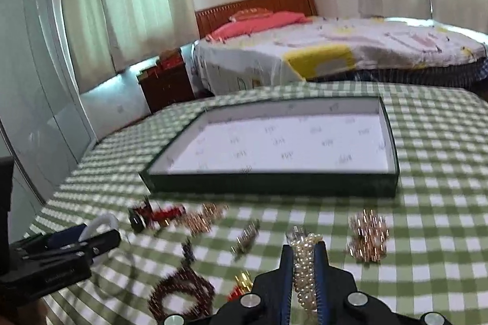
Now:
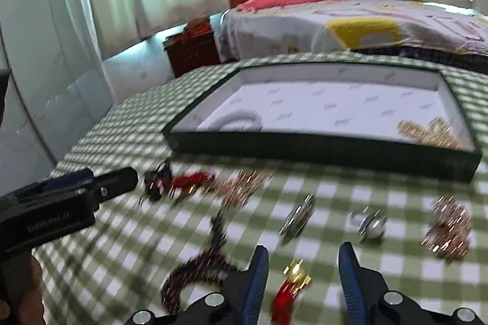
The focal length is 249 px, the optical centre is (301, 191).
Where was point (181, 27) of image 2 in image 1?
[153, 60]
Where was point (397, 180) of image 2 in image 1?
[328, 202]
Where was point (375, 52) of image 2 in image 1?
[330, 79]
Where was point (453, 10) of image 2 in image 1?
[414, 23]
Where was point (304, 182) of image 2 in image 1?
[253, 210]
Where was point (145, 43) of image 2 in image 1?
[120, 77]
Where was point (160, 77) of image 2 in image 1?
[135, 110]
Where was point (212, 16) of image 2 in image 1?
[183, 47]
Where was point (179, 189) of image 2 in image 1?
[156, 222]
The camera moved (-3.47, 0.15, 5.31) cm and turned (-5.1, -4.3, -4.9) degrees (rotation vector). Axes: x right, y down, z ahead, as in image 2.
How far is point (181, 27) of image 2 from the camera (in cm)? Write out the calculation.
Match in image 1: (153, 60)
Lens distortion: too large to triangulate
Depth by eye ≈ 181.7 cm
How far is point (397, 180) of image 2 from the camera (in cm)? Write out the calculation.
Match in image 1: (328, 202)
Lens distortion: too large to triangulate
Depth by eye ≈ 20.1 cm
